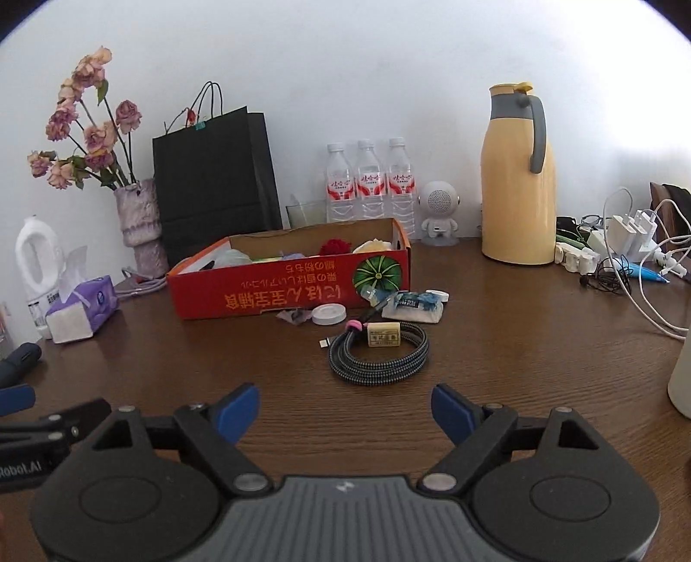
Q: Range to the red cardboard box at pixel column 289, row 287? In mm, please. Answer in JSON.
A: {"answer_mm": 389}
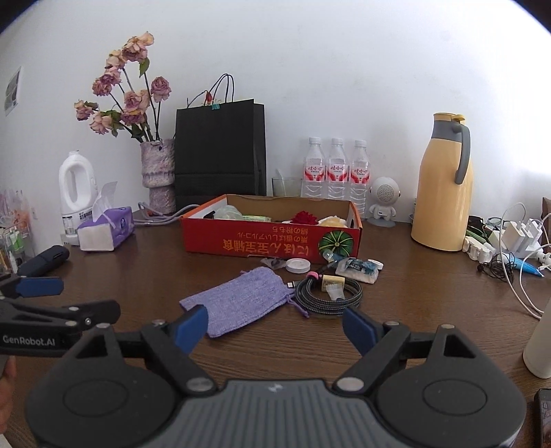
Q: Range to the purple pouch at pixel column 237, row 300? In mm, please. Answer in JSON.
A: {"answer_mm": 322}
